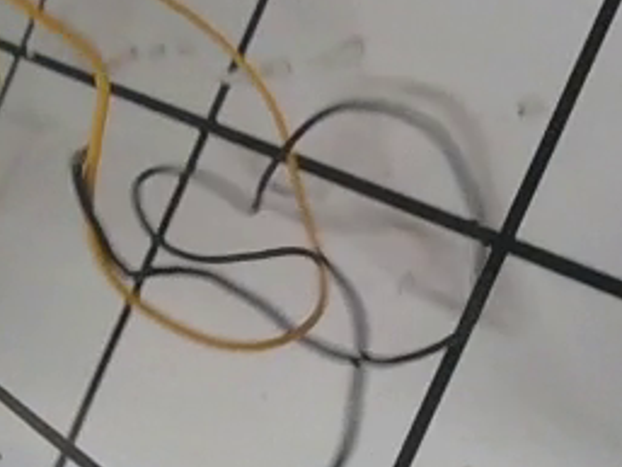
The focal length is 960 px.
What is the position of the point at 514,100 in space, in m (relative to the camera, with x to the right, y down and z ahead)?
(0.046, -0.030, 0.217)

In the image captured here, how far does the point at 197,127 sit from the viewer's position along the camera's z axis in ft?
0.898

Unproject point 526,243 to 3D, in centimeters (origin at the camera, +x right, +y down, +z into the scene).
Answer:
(4.7, 0.2, 20.6)

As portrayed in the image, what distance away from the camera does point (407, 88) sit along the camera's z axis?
235 mm

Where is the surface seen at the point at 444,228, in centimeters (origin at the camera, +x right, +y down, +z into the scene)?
(3.1, -0.1, 21.9)

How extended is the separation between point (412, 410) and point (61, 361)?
4.71 inches

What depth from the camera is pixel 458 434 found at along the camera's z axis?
0.203 meters

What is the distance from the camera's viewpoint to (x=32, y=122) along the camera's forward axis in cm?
31.9

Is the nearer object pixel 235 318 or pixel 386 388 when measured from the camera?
pixel 386 388

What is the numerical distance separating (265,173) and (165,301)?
0.045 meters

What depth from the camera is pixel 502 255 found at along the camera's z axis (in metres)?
0.208

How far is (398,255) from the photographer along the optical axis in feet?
0.734

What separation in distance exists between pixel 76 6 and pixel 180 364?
13.6 cm

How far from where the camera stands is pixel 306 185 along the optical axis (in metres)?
0.245

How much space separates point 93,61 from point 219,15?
0.052 m

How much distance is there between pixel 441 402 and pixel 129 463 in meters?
0.095

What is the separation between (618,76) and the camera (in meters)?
0.203

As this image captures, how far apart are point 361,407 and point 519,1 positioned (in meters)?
0.101

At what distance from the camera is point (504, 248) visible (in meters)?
0.208

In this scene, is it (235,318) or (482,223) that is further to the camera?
(235,318)
